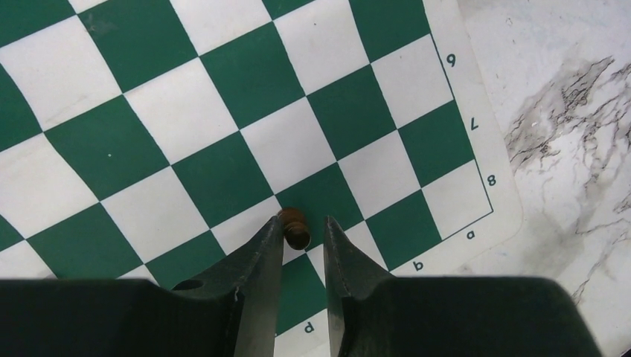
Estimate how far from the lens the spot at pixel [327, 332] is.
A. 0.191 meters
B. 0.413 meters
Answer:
A.
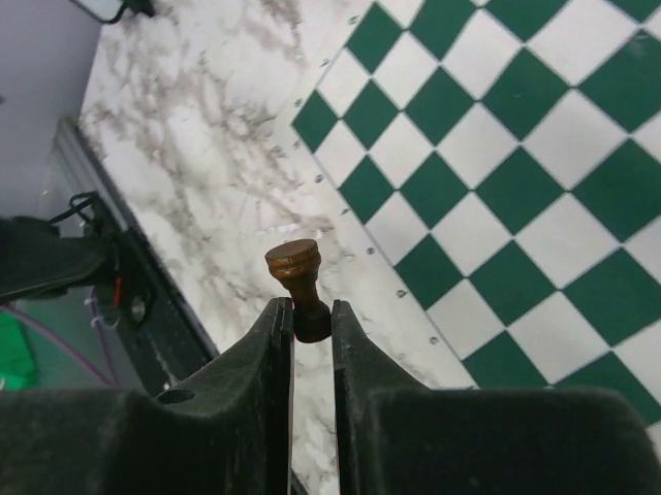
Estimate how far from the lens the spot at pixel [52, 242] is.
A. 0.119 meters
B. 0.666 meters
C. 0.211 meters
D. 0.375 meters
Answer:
C.
